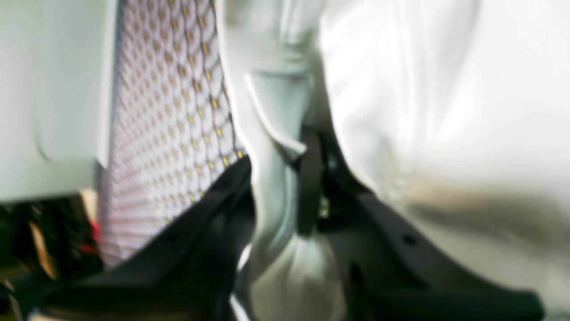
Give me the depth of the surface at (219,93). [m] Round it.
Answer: 0.21 metres
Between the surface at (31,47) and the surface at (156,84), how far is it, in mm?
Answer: 411 millimetres
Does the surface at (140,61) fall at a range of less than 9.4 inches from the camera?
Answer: no
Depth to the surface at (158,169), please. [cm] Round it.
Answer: 32 centimetres
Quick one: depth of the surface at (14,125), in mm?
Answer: 525 millimetres
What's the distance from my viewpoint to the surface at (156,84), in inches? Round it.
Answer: 12 inches
